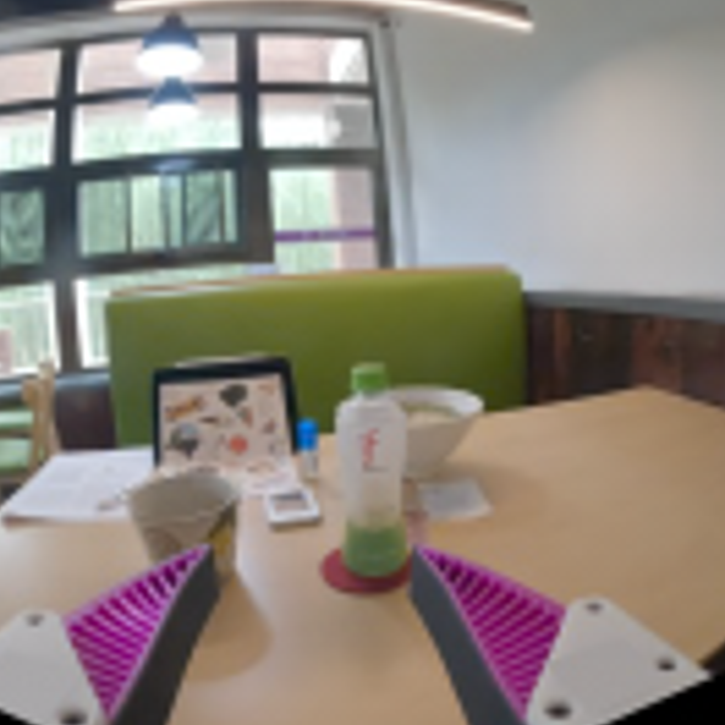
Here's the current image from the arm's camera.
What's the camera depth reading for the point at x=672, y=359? roughly 0.95 m
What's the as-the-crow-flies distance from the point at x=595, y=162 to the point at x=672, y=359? roughly 0.89 m
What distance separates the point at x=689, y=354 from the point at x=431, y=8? roughly 1.12 m
